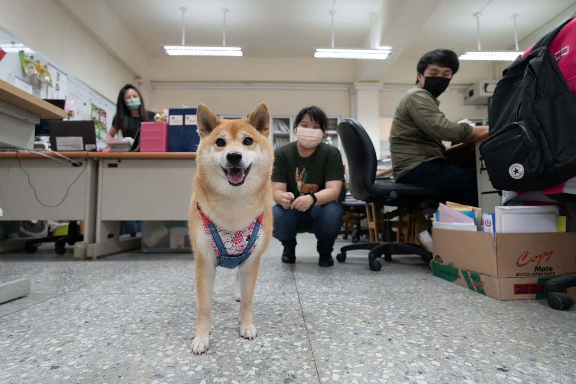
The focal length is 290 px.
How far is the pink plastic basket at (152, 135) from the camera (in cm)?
252.9
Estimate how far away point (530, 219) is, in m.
1.335
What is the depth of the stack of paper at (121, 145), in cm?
254.3
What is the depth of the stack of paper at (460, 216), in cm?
161.9
